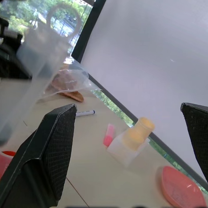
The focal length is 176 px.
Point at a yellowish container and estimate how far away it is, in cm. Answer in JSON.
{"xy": [133, 138], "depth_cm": 49.3}
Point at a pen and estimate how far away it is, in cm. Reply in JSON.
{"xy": [84, 113], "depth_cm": 60.6}
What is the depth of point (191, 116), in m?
0.090
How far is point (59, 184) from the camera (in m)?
0.072
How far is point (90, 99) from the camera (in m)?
0.746
